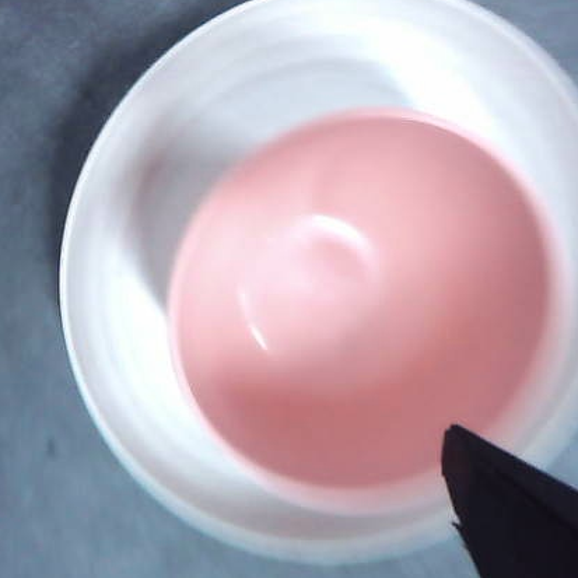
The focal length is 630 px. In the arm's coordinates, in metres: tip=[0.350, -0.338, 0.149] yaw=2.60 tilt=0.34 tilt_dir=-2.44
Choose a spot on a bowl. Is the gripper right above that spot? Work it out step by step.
Bowl: pixel (298, 55)
Where the gripper would land: (189, 386)
Offset right in the image ≈ 0.042 m
Offset up in the image ≈ 0.109 m
Image right, in the arm's axes = (cos(yaw), sin(yaw)) = (cos(2.60), sin(2.60)) = (-0.857, 0.516)
Image up, in the arm's axes = (-sin(yaw), cos(yaw)) = (-0.516, -0.857)
Move = offset right × image right + offset up × image up = 0.042 × (-0.857, 0.516) + 0.109 × (-0.516, -0.857) = (-0.092, -0.072) m
Target = tip + move = (0.350, -0.338) + (-0.092, -0.072) = (0.258, -0.410) m
Length of the move = √((-0.092)² + (-0.072)²) = 0.117 m
Lined up (within 0.02 m)? 0.117 ≥ 0.02, so no
